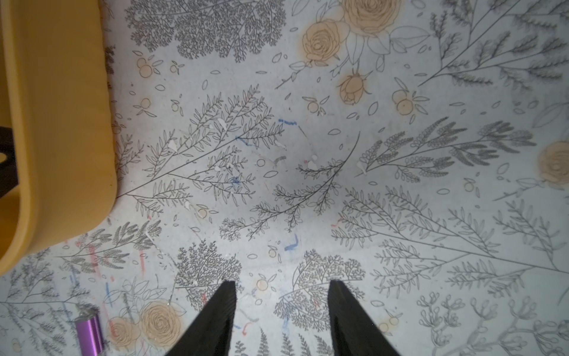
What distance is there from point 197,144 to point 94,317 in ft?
0.569

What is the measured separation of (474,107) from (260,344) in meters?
0.227

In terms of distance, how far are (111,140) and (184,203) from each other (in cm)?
7.6

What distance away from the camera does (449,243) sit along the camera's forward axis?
141 mm

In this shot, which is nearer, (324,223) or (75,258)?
(324,223)

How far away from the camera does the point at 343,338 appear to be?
0.079 metres

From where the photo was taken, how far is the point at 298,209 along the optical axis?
0.153 m

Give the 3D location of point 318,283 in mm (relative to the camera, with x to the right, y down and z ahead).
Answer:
(28, 76, 154)

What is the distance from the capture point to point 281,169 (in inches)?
6.04

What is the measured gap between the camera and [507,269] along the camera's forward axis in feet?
0.449

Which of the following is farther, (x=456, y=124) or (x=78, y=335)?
(x=78, y=335)

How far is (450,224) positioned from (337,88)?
120 mm

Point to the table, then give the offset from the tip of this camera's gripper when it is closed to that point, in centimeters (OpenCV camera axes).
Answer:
[307,154], offset (1.9, -6.7, 5.5)

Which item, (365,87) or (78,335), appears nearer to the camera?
(365,87)

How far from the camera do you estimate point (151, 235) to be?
17.0cm

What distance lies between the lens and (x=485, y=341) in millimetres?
141

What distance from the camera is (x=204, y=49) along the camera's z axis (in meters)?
0.156

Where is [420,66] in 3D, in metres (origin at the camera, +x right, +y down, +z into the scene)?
(0.096, -0.072, 0.138)
